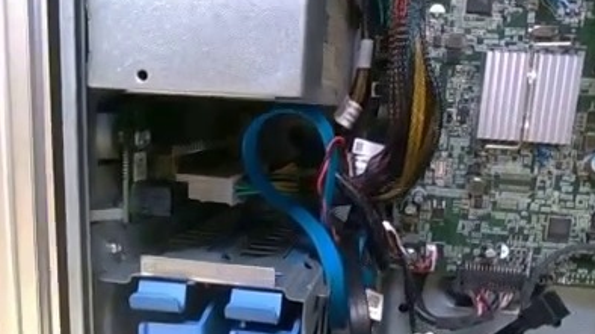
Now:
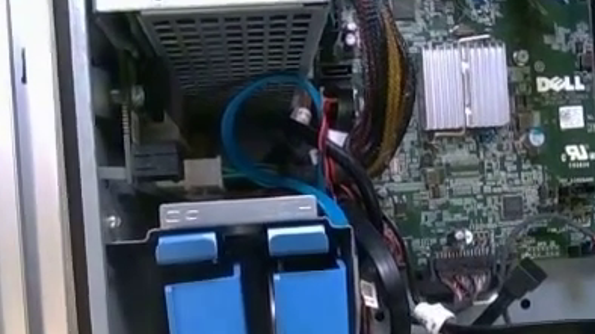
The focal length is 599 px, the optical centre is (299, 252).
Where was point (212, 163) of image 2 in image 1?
[225, 183]
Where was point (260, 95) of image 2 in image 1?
[283, 118]
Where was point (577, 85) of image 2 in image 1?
out of view
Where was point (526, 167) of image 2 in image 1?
[584, 189]
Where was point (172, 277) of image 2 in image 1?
[147, 316]
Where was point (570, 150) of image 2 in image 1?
out of view
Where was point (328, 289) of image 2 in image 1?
out of view
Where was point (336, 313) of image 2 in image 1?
out of view
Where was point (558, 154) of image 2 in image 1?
out of view
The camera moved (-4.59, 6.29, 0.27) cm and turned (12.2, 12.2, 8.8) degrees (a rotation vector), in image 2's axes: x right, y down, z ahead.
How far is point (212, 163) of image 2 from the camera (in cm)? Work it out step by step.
In image 1: (225, 183)
Lens distortion: small
Corrected for the turn = (225, 183) rotated by (-12.2, -12.2, -8.8) degrees = (90, 334)
Shift in y = 334 - 163 = 171 px
Pixels from centre = 334 - 252 = 82 px
Depth = (focal length · move down - pixels from centre · move ahead) / shift = (599 · 6.29 - 82 · 0.27) / 171 = (3767.71 - 22.14) / 171 = 3745.57 / 171 = 21.9 cm
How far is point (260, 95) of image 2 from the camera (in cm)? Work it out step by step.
In image 1: (283, 118)
Lens distortion: small
Corrected for the turn = (283, 118) rotated by (-12.2, -12.2, -8.8) degrees = (144, 260)
Shift in y = 260 - 95 = 165 px
Pixels from centre = 260 - 252 = 8 px
Depth = (focal length · move down - pixels from centre · move ahead) / shift = (599 · 6.29 - 8 · 0.27) / 165 = (3767.71 - 2.16) / 165 = 3765.55 / 165 = 22.8 cm
